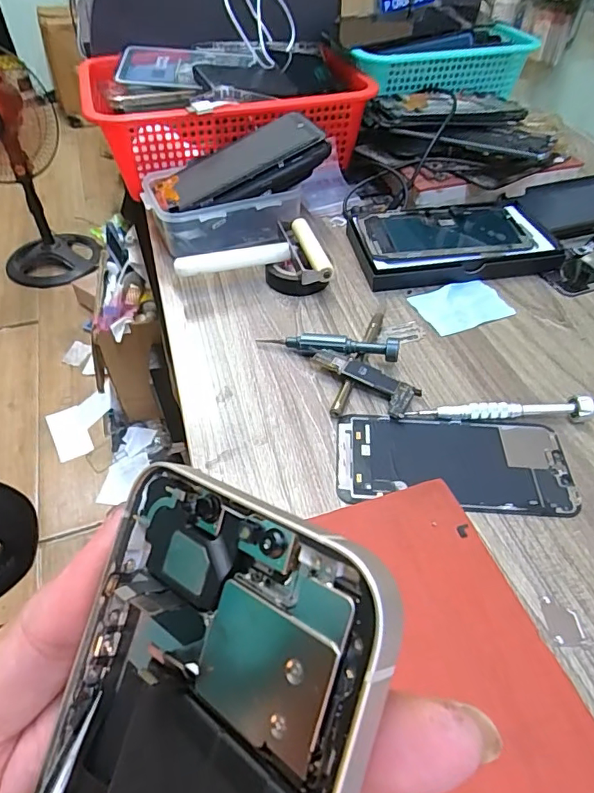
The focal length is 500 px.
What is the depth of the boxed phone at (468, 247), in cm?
46.8
